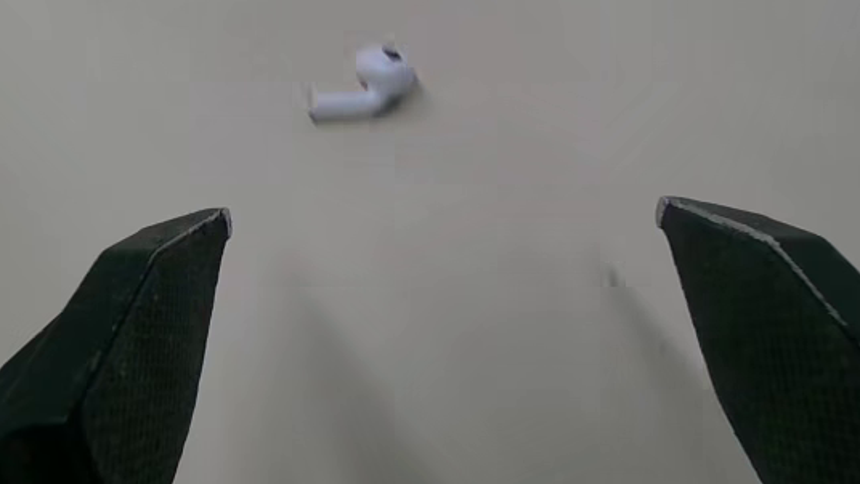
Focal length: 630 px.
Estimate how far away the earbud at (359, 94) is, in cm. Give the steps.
True size ~ 2.5 cm
Opposite edges: (333, 119), (400, 57)
Size in the image = sqrt((400 - 333)**2 + (119 - 57)**2) = 91 px
Depth = focal length * true size / size in the image = 630 * 2.5 / 91 = 17.3 cm
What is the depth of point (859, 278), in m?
0.068
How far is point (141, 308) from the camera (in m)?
0.068
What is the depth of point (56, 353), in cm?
6.0
